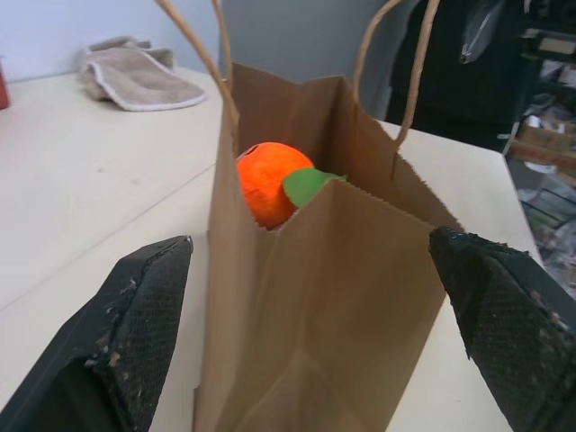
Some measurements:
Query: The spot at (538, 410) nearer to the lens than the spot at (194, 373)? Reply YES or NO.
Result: YES
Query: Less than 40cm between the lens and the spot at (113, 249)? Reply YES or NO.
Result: YES
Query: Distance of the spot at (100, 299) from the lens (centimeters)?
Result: From the viewpoint of this photo, the spot at (100, 299) is 7cm away.
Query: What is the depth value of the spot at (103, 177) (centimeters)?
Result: The spot at (103, 177) has a depth from the camera of 37cm.
